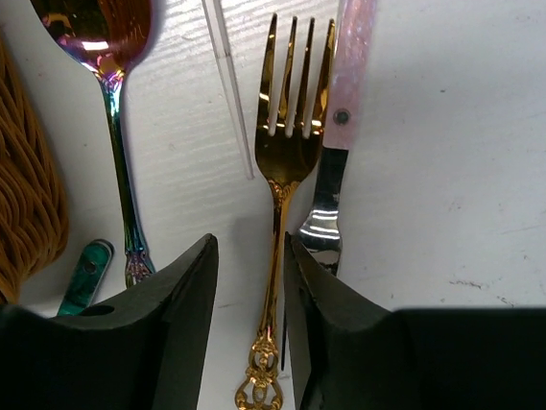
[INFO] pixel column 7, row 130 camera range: 5.2 inches
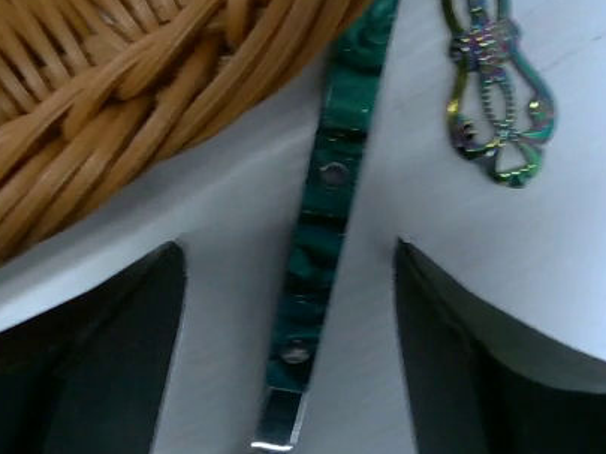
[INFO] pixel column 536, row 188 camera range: 5.7 inches
